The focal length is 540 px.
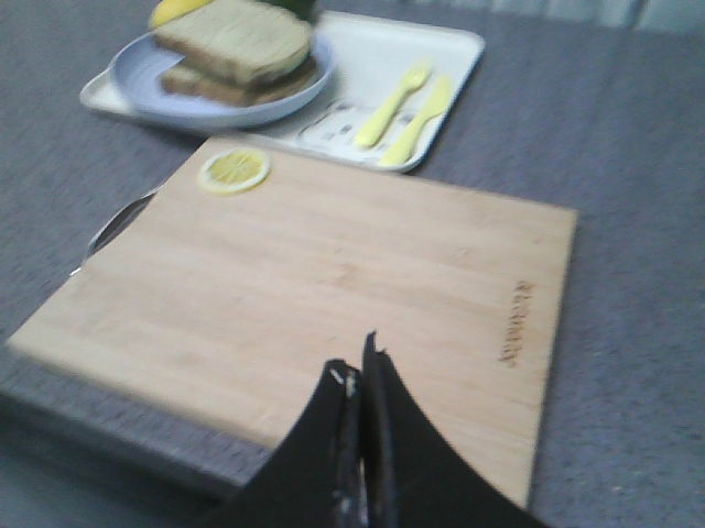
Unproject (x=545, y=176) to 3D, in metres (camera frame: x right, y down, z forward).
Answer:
(0.172, -0.065, 0.476)

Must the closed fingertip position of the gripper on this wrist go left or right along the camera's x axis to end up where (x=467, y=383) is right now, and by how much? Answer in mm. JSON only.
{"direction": "right", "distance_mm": 66}

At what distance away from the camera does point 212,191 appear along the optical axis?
44.6 cm

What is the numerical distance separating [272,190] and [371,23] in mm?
342

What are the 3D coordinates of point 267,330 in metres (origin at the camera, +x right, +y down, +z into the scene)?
(-0.052, 0.051, 0.347)

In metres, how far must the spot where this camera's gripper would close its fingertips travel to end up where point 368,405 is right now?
0.02

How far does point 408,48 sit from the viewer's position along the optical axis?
2.115 ft

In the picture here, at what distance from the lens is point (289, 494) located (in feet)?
0.22

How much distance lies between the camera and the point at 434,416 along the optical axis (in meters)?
0.30

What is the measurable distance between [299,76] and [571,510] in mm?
430

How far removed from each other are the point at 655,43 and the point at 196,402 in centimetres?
64.4

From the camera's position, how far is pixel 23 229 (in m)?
0.45

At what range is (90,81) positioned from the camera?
586 millimetres

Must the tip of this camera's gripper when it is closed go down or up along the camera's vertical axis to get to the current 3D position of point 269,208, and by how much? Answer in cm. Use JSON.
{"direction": "up", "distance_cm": 6.6}

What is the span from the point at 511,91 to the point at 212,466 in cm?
47.1

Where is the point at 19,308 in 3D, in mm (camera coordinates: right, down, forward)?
(-235, 41, 391)

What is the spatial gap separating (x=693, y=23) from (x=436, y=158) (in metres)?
0.40

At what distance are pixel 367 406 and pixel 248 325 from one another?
268 millimetres

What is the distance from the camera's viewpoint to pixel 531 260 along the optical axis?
381 millimetres

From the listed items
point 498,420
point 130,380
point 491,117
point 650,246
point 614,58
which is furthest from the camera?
point 614,58

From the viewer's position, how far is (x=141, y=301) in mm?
368

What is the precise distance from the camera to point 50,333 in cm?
35.3

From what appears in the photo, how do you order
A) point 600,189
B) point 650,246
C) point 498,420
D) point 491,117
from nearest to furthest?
point 498,420, point 650,246, point 600,189, point 491,117

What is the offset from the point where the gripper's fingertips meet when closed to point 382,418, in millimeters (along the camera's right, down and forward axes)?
(2, -5, -30)

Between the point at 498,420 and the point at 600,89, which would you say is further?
the point at 600,89

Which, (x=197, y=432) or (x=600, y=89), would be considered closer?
(x=197, y=432)

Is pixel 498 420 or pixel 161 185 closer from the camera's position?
pixel 498 420
